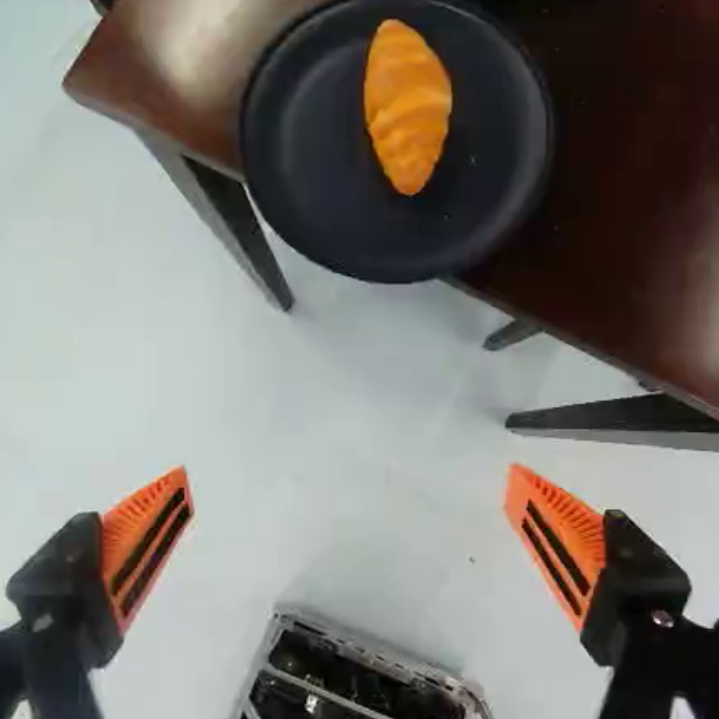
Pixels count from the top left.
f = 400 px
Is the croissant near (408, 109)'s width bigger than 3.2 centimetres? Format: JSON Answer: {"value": true}
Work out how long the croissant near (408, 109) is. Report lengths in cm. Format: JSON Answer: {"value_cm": 13.3}
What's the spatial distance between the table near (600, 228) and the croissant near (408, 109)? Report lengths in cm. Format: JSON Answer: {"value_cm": 18.5}
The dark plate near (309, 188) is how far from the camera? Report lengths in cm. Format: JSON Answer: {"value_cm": 33.4}
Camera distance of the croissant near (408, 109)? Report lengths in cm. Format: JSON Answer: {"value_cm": 29.0}
